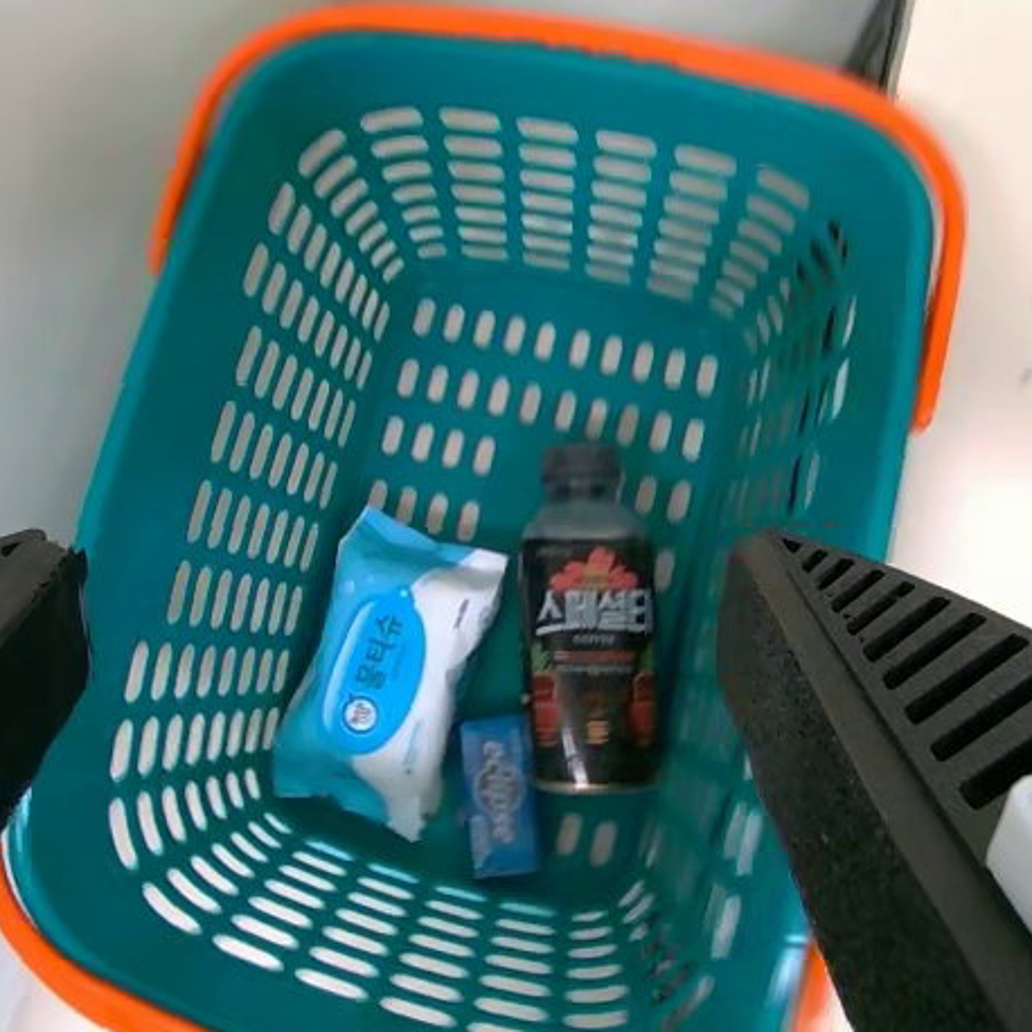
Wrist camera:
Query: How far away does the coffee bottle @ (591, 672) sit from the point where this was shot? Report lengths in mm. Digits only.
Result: 402
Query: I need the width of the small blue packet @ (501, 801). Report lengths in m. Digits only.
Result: 0.036
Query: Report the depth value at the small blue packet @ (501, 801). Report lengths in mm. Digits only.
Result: 440
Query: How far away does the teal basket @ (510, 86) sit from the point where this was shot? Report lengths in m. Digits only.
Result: 0.355
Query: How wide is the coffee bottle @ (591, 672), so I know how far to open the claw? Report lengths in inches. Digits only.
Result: 2.4
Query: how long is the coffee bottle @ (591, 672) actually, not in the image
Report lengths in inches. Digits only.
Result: 6.4
